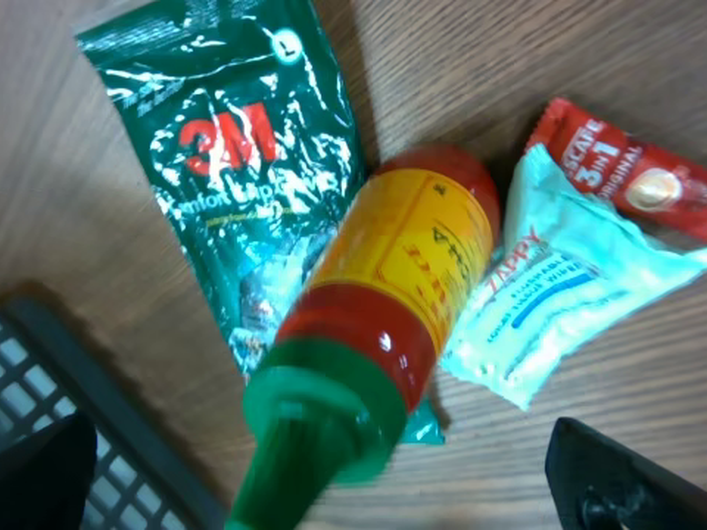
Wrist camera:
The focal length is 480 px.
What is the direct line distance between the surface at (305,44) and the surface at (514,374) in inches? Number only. 7.2
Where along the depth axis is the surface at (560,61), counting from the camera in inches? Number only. 7.6
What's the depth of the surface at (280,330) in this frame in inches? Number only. 5.1
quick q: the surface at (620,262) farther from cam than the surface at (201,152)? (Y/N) N
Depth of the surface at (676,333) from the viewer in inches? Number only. 9.1
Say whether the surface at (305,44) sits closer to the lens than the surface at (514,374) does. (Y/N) Y
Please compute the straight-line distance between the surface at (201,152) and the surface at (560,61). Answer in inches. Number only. 6.9
